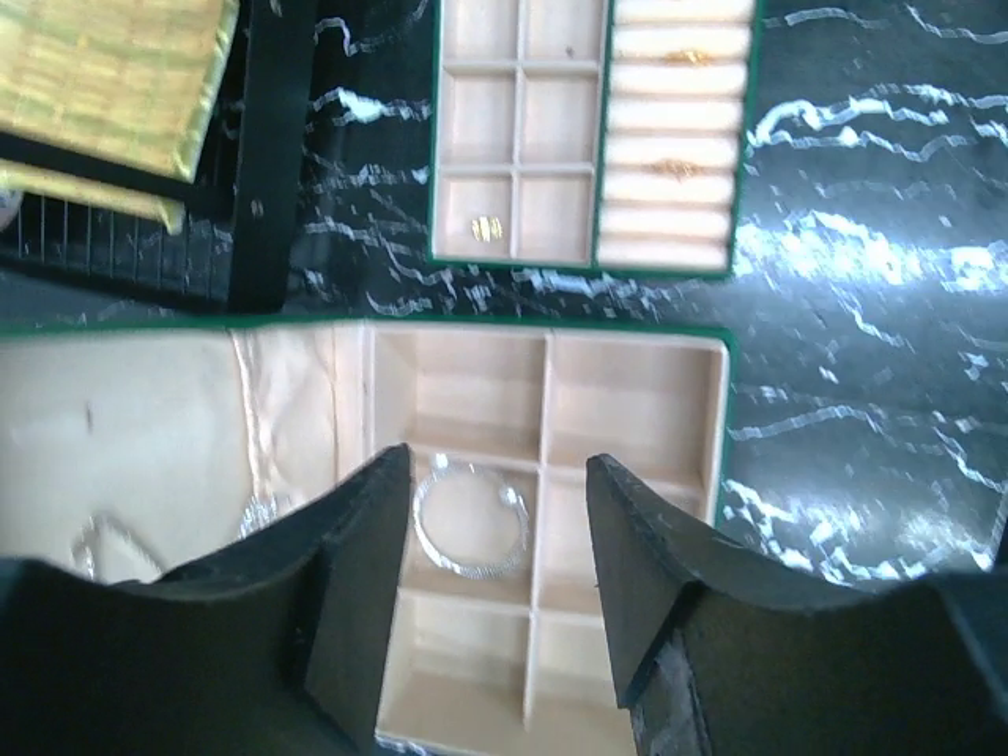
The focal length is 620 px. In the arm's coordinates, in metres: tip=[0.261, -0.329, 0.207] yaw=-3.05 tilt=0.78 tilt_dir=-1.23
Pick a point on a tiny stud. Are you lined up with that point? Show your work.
Tiny stud: pixel (489, 229)
Spot straight below the gripper: (583, 381)
Error right in the image ≈ -0.054 m
Error up in the image ≈ 0.081 m
Image right, in the arm's axes = (cos(yaw), sin(yaw)) = (cos(-3.05), sin(-3.05)) = (-0.996, -0.091)
Image up, in the arm's axes = (-sin(yaw), cos(yaw)) = (0.091, -0.996)
Move = error right · image right + error up · image up = -0.054 · (-0.996, -0.091) + 0.081 · (0.091, -0.996) = (0.061, -0.076) m
New position = tip + move = (0.261, -0.329) + (0.061, -0.076) = (0.322, -0.405) m
Distance to move = √(0.061² + (-0.076)²) = 0.097 m
Lined up (within 0.02 m)? 0.097 ≥ 0.02, so no
